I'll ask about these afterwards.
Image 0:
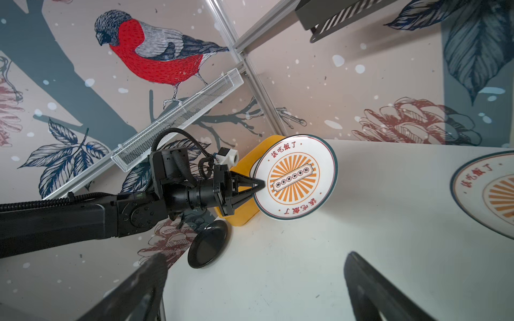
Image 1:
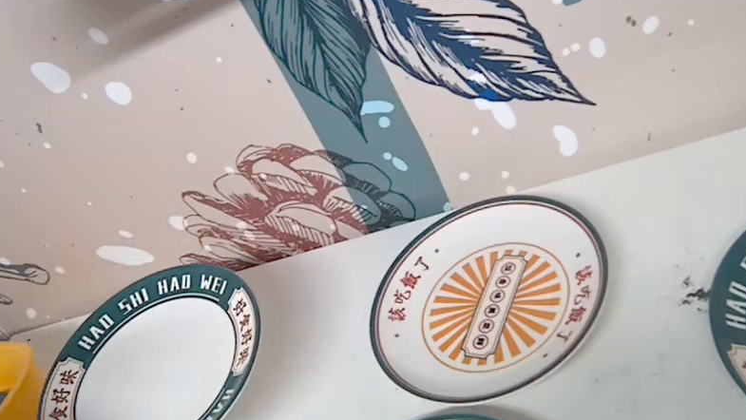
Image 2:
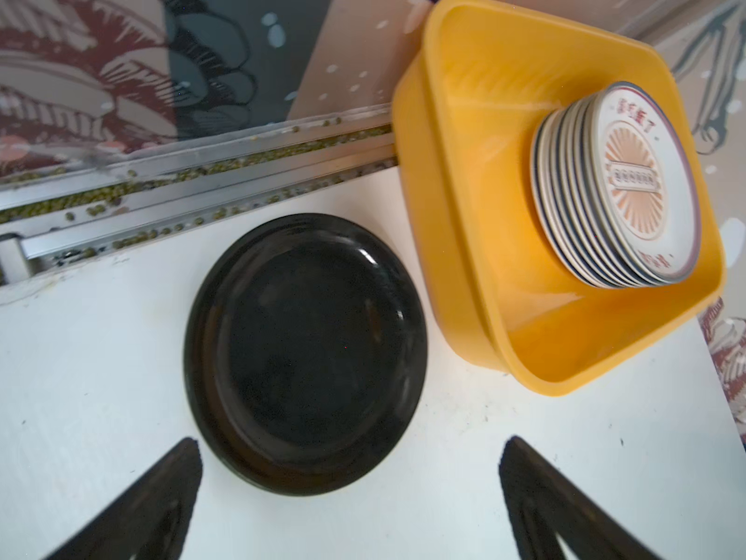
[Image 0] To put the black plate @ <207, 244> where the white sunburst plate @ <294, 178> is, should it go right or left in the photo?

right

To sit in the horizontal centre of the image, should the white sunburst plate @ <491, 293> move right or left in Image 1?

left

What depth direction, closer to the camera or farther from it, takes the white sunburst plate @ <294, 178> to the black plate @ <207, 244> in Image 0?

farther

